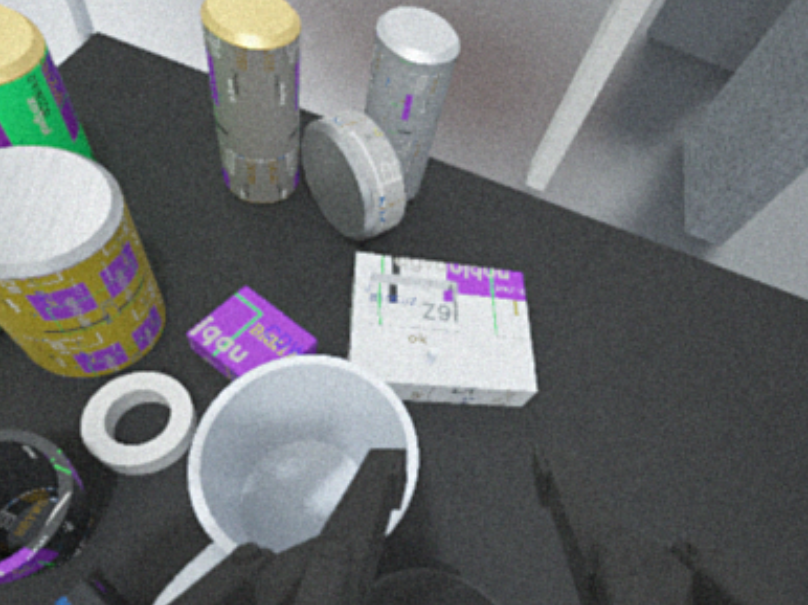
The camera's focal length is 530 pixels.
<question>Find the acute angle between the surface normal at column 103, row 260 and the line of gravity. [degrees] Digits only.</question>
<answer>89</answer>
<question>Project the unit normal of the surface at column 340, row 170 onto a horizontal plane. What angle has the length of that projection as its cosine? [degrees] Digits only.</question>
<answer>1</answer>
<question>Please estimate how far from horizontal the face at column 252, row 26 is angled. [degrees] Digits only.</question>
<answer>2</answer>
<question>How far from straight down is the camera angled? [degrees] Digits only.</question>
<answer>33</answer>
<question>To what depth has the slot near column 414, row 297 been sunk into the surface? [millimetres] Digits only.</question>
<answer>11</answer>
